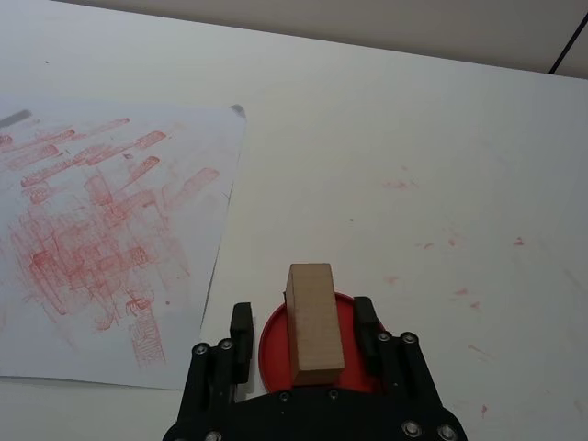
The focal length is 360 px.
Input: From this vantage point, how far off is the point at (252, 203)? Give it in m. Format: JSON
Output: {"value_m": 0.230}
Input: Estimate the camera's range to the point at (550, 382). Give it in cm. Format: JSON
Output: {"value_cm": 18.1}
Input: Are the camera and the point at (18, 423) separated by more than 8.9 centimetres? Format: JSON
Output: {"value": true}
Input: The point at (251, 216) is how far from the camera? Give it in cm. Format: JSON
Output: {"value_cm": 22.4}
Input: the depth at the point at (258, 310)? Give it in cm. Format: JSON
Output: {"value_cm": 19.0}
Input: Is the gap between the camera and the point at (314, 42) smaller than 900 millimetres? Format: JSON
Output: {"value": true}
